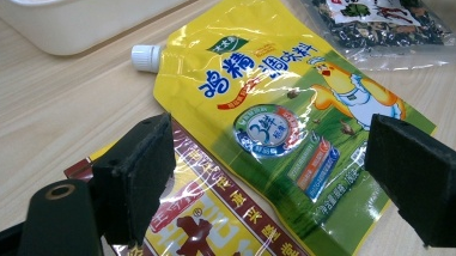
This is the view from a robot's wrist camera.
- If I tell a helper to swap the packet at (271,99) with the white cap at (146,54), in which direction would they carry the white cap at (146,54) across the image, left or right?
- Right.
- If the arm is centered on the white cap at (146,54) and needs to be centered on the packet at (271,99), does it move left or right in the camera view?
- Right.
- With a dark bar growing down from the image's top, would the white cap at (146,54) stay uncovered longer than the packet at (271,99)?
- No.
